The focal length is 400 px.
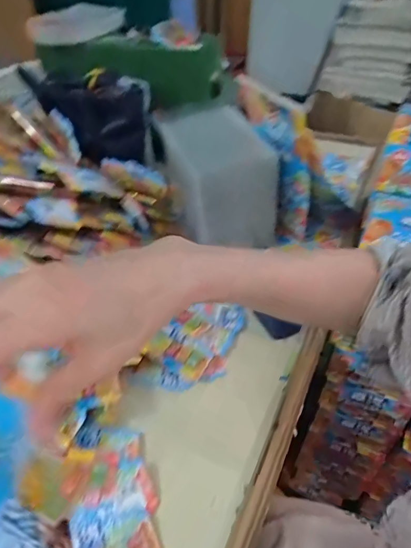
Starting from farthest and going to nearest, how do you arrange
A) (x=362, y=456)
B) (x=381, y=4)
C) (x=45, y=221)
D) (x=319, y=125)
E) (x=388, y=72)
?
(x=388, y=72) → (x=381, y=4) → (x=319, y=125) → (x=362, y=456) → (x=45, y=221)

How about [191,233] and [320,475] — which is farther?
[320,475]

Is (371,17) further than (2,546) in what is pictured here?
Yes

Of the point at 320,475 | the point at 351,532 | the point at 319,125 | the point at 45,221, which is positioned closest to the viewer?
the point at 351,532

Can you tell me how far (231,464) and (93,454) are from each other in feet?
0.758

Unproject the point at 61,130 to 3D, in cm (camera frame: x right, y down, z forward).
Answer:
(-31.1, -31.1, 86.3)

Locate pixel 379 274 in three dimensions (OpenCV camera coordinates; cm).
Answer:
(14.0, 0.0, 32.1)

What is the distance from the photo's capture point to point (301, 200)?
0.733m

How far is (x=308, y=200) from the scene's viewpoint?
28.65 inches

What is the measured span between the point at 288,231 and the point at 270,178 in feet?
0.437

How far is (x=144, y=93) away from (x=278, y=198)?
0.344 metres

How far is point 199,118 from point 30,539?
2.323ft

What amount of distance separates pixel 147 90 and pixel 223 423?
0.645 m

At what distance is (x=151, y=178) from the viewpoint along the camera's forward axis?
84.2cm

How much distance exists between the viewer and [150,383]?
588 millimetres

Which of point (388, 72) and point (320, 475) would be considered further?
point (388, 72)

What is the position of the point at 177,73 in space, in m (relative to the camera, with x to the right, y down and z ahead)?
(-0.062, -0.432, 0.867)

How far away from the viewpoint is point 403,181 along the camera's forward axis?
0.665 m

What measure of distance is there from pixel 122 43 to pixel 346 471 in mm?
1035

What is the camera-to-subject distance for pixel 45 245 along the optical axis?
601 millimetres

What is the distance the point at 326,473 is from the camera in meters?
0.881

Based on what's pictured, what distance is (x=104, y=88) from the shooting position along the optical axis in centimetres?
87.7

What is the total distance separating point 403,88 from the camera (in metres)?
1.971
